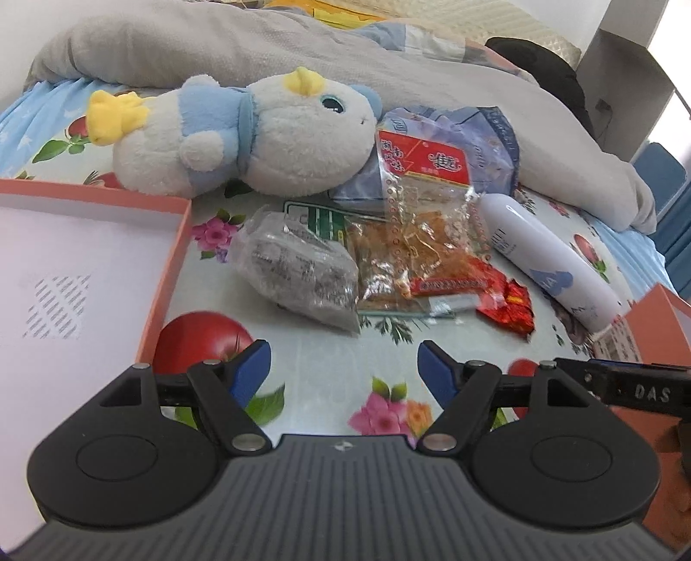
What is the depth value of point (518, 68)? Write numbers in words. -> seventy centimetres
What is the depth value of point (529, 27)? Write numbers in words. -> one hundred twenty-one centimetres
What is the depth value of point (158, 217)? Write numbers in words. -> twenty-one centimetres
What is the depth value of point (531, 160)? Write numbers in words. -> forty-seven centimetres
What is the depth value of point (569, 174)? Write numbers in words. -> forty-nine centimetres
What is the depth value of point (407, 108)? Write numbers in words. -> thirty-eight centimetres
